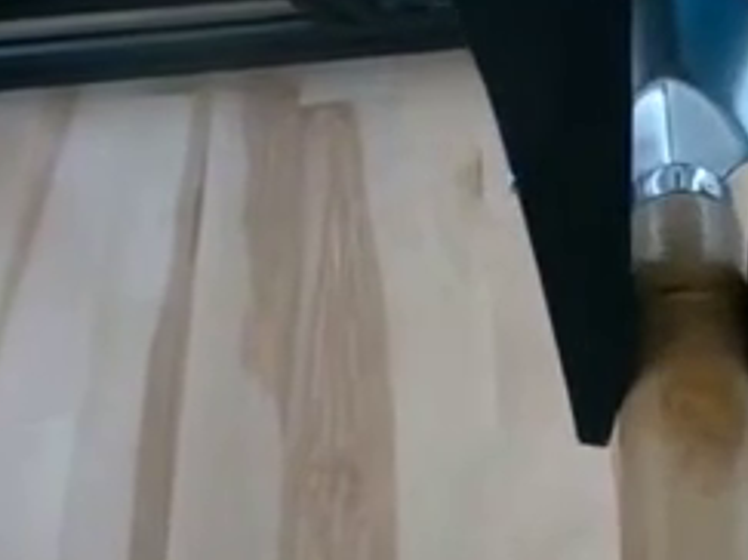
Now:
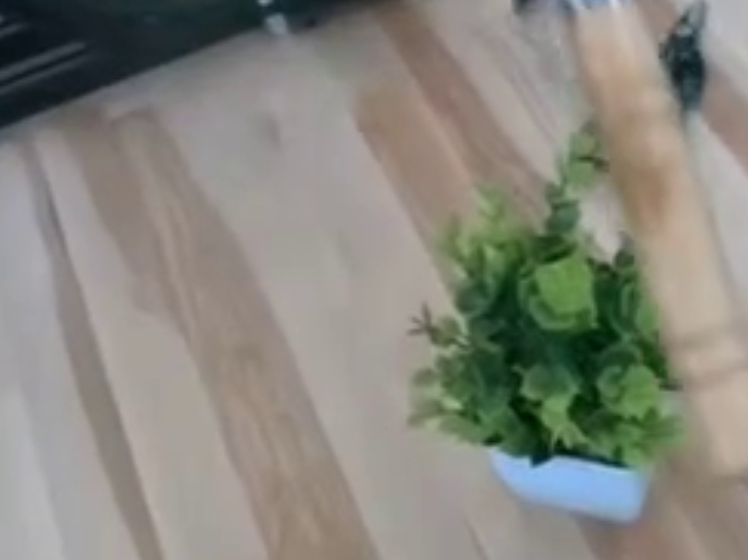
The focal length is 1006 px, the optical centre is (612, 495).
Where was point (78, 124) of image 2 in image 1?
[267, 99]
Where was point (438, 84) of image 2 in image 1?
hidden
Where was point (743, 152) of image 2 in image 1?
out of view
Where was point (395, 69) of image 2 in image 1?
hidden
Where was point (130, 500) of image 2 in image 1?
out of view
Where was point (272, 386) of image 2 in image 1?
[358, 527]
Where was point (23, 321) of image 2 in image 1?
[112, 328]
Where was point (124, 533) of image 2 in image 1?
out of view
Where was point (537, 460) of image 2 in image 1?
out of view
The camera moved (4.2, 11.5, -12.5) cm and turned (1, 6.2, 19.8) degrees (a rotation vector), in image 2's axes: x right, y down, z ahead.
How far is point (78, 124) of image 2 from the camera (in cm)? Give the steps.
Same point in image 1: (267, 99)
Lens distortion: small
With the camera's turn undone = (267, 99) rotated by (-1, -6.2, -19.8) degrees = (26, 264)
Parallax in y = 264 - 124 = 140 px
Pixels from centre = 264 - 495 = -231 px
Depth = (focal length · move down - pixels from centre · move ahead) / parallax = (1006 · 11.5 - (-231) · (-12.5)) / 140 = (11569 - 2887.5) / 140 = 8681.5 / 140 = 62.0 cm
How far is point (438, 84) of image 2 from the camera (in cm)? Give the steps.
Same point in image 1: hidden, so can't triangulate
Depth by eye ≈ 60.3 cm
